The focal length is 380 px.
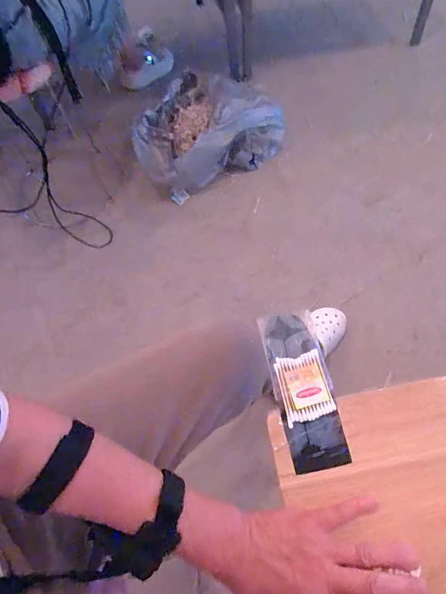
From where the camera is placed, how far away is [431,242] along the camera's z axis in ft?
3.620

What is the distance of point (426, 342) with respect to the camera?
95.0 cm

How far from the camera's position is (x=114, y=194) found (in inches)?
48.65

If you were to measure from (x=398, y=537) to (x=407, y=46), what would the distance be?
1845mm

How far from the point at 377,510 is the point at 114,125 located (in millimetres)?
1301

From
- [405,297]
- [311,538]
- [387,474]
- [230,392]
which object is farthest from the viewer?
[405,297]

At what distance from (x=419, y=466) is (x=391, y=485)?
1.38 inches

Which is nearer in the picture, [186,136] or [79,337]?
[79,337]

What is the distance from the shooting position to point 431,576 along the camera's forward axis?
1.067 ft

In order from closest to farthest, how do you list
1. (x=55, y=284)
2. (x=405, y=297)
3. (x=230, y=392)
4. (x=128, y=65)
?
(x=230, y=392) < (x=405, y=297) < (x=55, y=284) < (x=128, y=65)

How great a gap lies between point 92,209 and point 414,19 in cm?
146.6

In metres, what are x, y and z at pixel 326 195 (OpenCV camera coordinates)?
(0.346, -0.337, 1.243)

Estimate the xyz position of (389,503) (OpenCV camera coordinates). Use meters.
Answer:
(0.164, 0.203, 0.362)

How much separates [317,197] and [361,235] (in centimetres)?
20.2

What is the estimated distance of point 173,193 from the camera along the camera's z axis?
117.6 centimetres

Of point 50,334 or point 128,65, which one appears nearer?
point 50,334

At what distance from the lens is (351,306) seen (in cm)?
99.3

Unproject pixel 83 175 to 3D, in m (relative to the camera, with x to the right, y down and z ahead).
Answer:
(-0.447, -0.394, 1.267)

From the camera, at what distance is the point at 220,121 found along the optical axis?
1.194 meters

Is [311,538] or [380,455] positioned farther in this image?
[380,455]

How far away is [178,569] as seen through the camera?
30.58 inches

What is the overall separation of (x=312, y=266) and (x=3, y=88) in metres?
0.853

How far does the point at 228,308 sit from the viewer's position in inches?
41.25
